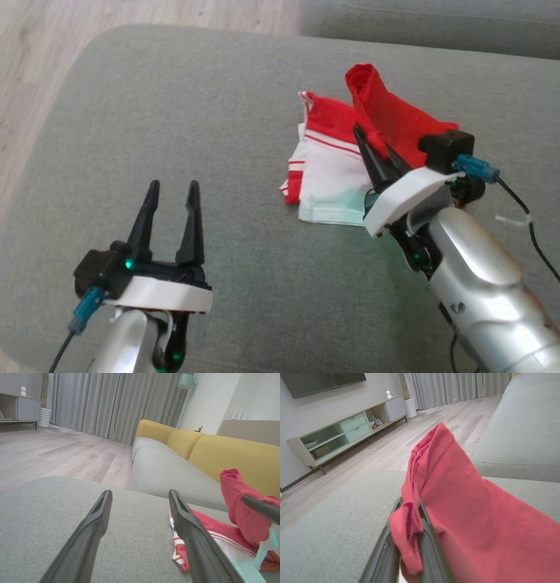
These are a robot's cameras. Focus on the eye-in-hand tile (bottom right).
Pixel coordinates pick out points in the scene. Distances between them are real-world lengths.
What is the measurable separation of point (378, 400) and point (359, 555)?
3.018 metres

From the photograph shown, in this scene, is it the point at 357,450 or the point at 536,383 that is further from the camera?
the point at 357,450

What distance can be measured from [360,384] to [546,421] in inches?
106.66

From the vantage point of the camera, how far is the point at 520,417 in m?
0.582

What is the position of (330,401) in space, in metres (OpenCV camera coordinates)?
(-1.282, -1.100, 2.011)

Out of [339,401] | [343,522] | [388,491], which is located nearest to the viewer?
[343,522]

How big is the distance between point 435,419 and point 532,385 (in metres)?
1.553

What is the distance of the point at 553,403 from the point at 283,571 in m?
0.987

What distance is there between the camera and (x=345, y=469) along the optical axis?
168.4 centimetres

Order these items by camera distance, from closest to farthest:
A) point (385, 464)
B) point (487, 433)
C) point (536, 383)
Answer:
point (487, 433)
point (536, 383)
point (385, 464)

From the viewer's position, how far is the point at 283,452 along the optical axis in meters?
1.605

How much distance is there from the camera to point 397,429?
267.5 cm

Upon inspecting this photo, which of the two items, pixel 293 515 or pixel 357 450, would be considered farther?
pixel 357 450

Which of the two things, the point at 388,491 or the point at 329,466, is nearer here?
the point at 388,491

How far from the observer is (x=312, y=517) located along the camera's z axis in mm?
358

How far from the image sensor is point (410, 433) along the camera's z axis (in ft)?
7.204

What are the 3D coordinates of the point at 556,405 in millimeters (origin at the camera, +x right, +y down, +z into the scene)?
(517, -273, 580)

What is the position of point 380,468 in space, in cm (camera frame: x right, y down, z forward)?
(-39.3, -9.8, 143.2)

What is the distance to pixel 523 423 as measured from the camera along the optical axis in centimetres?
52.8

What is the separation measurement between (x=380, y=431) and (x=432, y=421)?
1.074 metres

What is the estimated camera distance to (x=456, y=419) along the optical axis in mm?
2199

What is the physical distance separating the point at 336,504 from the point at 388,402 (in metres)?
2.486

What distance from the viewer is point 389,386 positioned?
2906 millimetres
